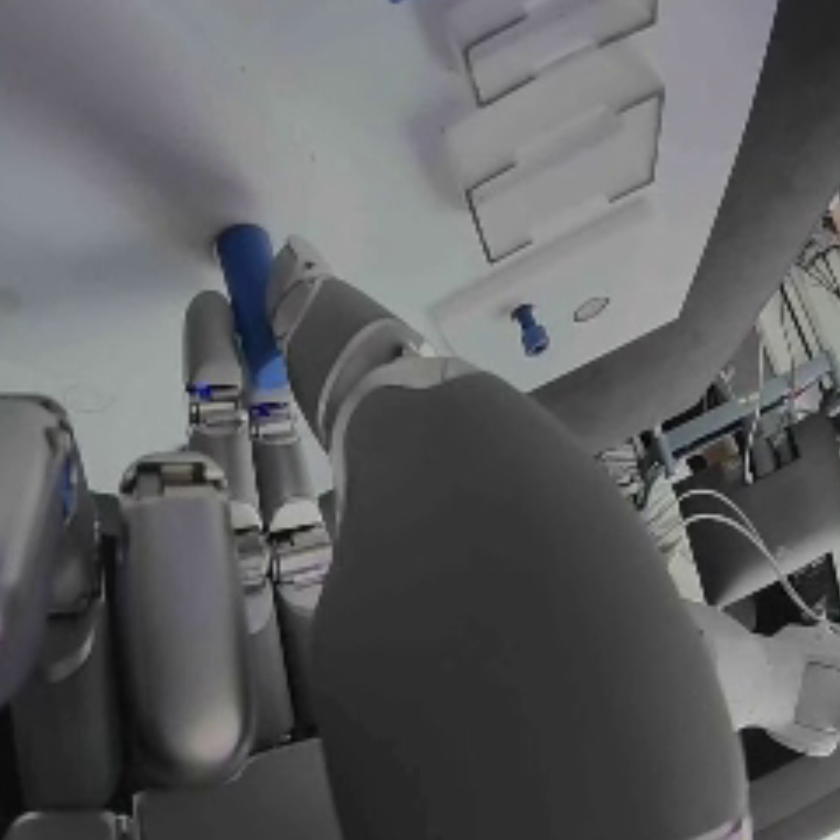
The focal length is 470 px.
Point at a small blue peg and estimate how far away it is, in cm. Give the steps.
Location: (246, 271)
Endpoints: (240, 225), (261, 395)
Span in pixels = sqrt((261 - 240)**2 + (395 - 225)**2) = 171 px
Real span ~ 4.6 cm
Distance from the camera = focal length * real span / span in pixels = 470 * 4.6 / 171 = 12.6 cm
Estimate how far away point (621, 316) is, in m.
0.280
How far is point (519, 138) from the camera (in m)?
0.120
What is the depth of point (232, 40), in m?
0.090
